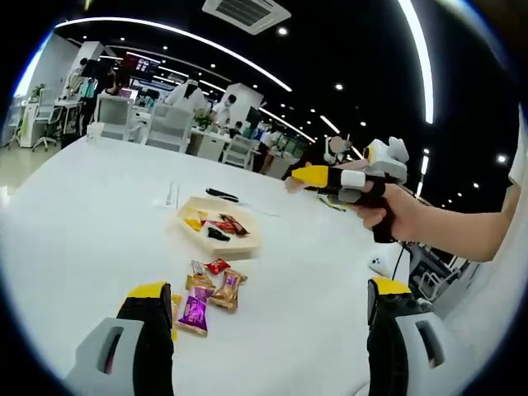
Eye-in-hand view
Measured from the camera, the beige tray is 40.7cm away.
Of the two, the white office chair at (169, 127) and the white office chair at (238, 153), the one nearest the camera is the white office chair at (169, 127).
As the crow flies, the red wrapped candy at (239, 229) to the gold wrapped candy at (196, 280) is 19.8cm.
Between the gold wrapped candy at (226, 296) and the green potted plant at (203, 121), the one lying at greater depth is the green potted plant.
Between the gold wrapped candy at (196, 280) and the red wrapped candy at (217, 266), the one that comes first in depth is the gold wrapped candy.
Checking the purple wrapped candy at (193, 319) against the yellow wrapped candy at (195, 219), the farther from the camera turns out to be the yellow wrapped candy.
